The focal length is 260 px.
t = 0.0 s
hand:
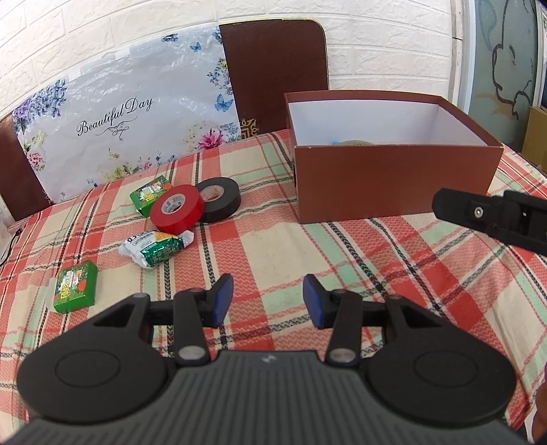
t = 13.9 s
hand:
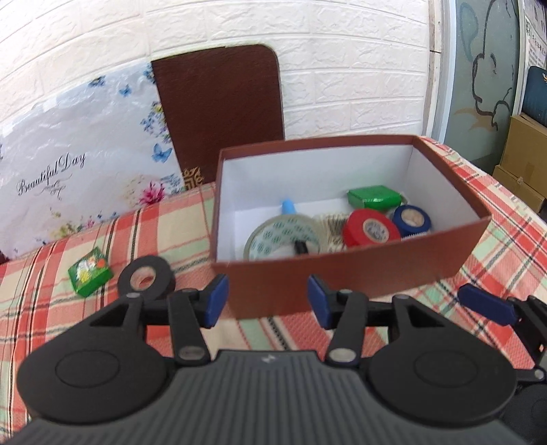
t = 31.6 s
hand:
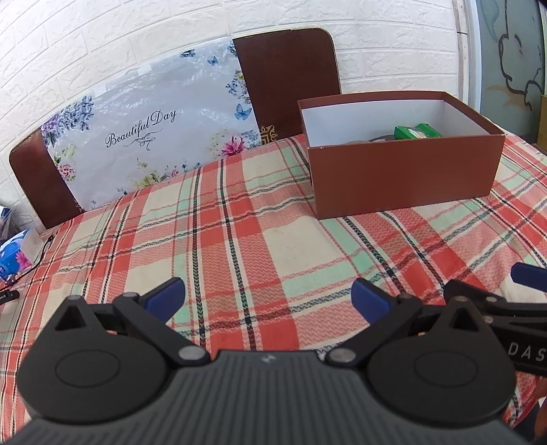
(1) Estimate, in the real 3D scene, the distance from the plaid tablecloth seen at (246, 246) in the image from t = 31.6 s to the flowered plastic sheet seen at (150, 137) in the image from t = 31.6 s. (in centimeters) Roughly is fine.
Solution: 34 cm
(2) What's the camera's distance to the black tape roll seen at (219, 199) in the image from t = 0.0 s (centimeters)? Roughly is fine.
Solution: 32 cm
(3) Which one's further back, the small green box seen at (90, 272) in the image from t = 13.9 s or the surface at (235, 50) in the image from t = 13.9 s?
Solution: the surface at (235, 50) in the image from t = 13.9 s
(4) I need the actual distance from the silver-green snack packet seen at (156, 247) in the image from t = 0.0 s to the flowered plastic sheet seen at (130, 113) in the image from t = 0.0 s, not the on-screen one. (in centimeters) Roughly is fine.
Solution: 30 cm
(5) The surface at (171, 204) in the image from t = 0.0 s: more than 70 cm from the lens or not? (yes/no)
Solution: no
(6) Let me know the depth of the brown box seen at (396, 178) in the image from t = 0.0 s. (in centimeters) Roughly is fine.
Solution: 24 cm
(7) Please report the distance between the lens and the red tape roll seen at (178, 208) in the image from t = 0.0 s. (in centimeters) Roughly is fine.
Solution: 30 cm
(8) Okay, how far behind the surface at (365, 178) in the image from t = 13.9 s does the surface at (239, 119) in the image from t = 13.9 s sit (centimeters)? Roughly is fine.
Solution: 6 cm
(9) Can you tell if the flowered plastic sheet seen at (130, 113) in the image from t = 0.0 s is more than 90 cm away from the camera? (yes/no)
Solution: no
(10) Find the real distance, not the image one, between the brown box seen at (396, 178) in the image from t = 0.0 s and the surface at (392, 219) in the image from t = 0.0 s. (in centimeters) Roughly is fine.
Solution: 6 cm
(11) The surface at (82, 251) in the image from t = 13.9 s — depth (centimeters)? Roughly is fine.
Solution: 34 cm
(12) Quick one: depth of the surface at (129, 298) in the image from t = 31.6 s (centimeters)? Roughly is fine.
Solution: 9 cm
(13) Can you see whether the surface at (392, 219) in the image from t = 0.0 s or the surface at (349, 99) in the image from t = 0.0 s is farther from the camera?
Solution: the surface at (349, 99) in the image from t = 0.0 s
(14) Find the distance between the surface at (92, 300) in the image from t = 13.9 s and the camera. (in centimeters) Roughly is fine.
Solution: 27 cm
